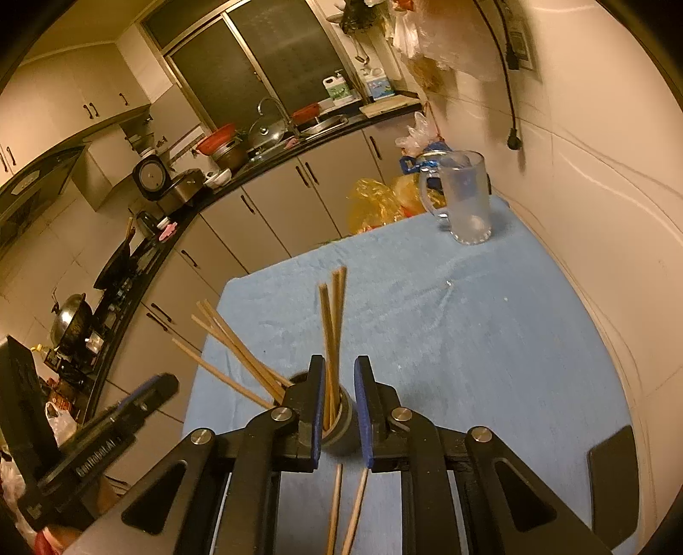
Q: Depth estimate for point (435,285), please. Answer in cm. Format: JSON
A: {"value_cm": 39}
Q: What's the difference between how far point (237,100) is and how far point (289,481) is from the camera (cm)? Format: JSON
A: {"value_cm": 112}
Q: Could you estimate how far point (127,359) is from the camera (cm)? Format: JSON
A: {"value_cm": 76}
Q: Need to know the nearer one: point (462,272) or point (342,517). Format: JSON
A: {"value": "point (342,517)"}
